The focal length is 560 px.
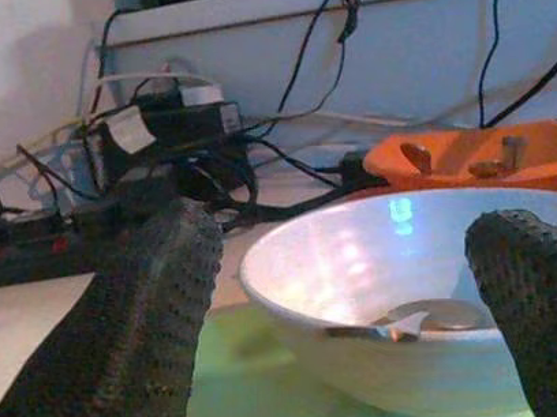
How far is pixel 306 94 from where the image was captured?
0.667m

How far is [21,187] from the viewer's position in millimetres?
659

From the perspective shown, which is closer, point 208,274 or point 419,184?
point 208,274

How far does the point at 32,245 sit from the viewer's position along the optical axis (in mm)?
476

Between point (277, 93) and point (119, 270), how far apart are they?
0.624 meters

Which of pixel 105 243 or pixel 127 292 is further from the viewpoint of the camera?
pixel 105 243

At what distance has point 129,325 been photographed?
2.66 inches

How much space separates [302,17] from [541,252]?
0.607 meters

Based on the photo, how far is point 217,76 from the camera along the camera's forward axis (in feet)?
2.358

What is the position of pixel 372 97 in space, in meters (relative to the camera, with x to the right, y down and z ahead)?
(0.109, -0.129, 0.632)

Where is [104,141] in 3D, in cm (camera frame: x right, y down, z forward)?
(-20.7, -8.1, 66.6)

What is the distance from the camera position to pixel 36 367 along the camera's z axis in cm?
6.5

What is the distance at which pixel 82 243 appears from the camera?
469 mm

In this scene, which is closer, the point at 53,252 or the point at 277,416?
the point at 277,416

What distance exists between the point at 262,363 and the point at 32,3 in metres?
0.608

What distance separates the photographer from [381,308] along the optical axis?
0.908ft

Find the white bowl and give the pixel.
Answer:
[464,300]

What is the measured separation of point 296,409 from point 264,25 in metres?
0.534
